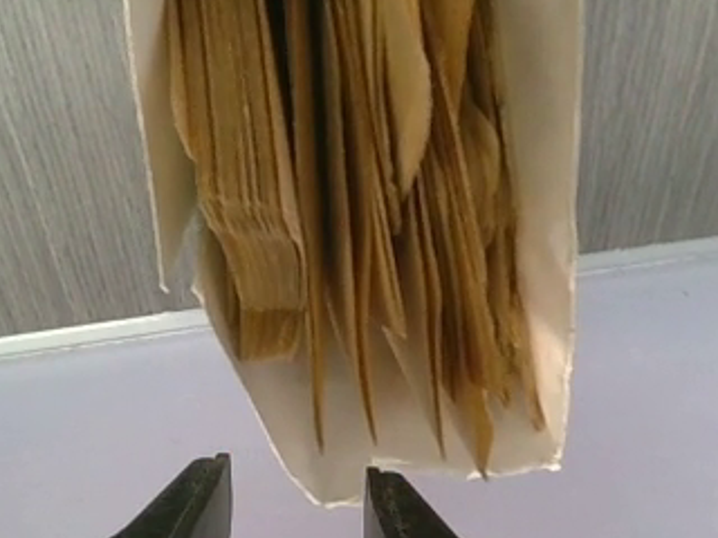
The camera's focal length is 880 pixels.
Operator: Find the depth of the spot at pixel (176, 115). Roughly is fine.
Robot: 12 cm.
